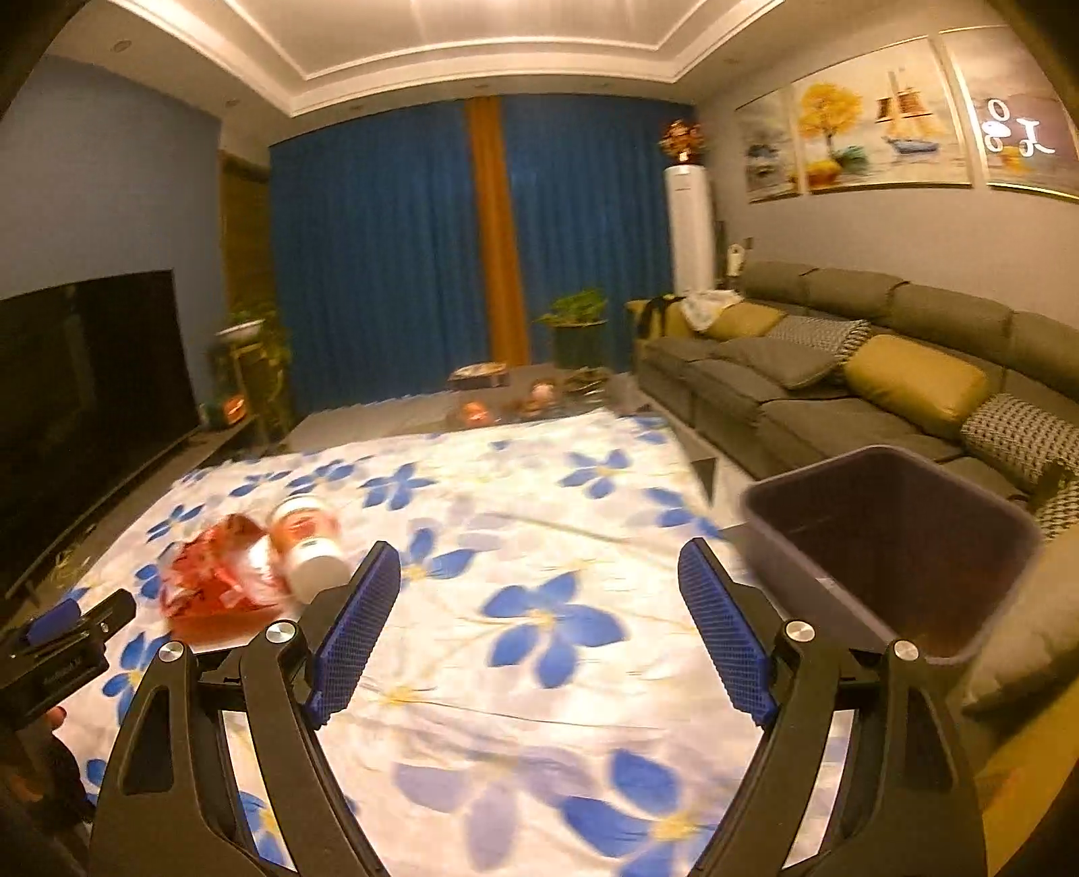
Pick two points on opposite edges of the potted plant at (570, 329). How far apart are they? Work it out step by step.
True span: about 17.8 cm
Edges: (551, 329), (605, 329)
Apparent span = 605 - 551 = 54 px
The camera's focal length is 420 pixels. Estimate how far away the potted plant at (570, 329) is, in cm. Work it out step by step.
Distance from the camera = focal length * true span / apparent span = 420 * 17.8 / 54 = 138.4 cm
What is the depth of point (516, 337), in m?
3.19
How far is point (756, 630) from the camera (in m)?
0.07
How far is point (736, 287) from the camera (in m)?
2.72
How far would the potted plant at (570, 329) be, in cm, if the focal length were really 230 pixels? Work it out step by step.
Distance from the camera = focal length * true span / apparent span = 230 * 17.8 / 54 = 75.8 cm
